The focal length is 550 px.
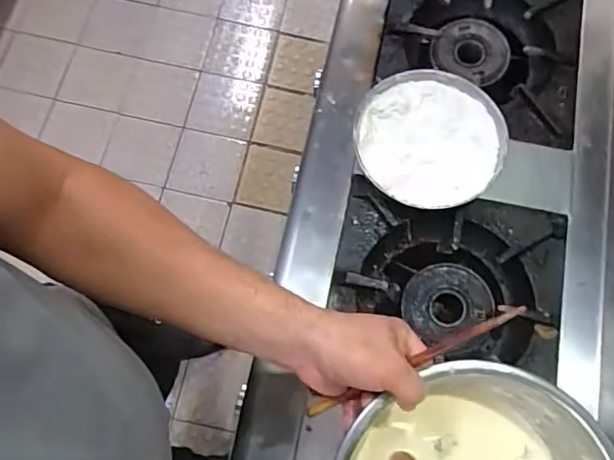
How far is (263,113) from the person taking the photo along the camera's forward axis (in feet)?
5.543

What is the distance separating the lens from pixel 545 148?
77.9 centimetres

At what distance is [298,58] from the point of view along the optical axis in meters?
1.738

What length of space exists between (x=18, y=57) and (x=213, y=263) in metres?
1.566

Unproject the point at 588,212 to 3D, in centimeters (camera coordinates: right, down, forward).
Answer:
(40.1, -2.5, 78.2)

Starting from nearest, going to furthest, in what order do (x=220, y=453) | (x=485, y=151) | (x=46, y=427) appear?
(x=46, y=427) → (x=485, y=151) → (x=220, y=453)

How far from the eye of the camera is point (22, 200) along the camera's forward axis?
384 mm

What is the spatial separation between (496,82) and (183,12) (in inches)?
49.53

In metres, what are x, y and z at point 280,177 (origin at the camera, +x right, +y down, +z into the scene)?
(-0.077, -0.155, 1.604)

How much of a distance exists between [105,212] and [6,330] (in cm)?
12.9

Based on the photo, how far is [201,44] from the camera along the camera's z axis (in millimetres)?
1745

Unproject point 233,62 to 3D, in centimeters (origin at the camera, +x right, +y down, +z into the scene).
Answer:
(-23.1, -52.8, 173.1)

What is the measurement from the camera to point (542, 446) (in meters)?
0.533

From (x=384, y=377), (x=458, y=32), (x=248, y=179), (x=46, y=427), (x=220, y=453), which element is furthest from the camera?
(x=248, y=179)

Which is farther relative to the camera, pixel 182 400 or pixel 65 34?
pixel 65 34

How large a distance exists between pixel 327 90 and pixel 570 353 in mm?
490

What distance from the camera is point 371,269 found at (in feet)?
2.473

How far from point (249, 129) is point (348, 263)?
3.366 feet

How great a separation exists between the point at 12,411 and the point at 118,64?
5.206 ft

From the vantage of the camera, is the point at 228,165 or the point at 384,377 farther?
the point at 228,165

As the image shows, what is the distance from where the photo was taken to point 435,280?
762 mm

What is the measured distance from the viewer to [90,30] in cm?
175.8

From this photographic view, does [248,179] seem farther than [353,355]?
Yes
